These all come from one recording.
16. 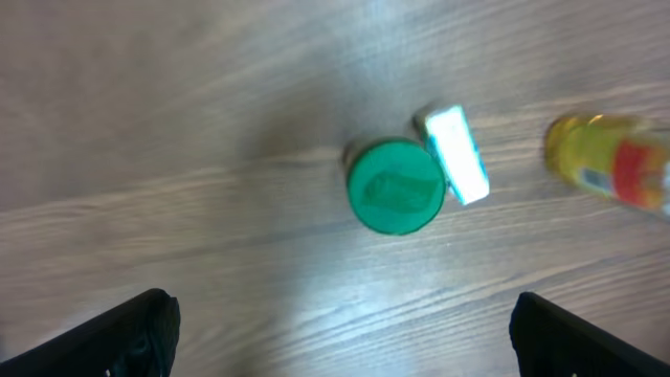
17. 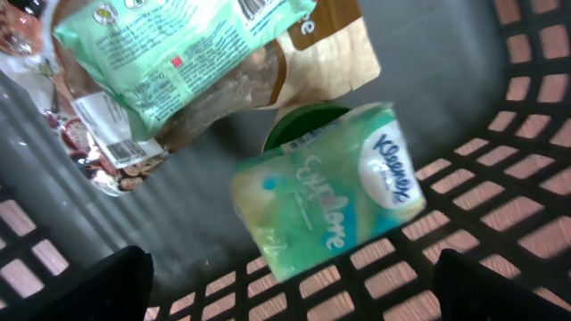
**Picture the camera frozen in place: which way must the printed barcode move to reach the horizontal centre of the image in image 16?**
left

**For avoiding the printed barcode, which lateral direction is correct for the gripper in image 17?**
right

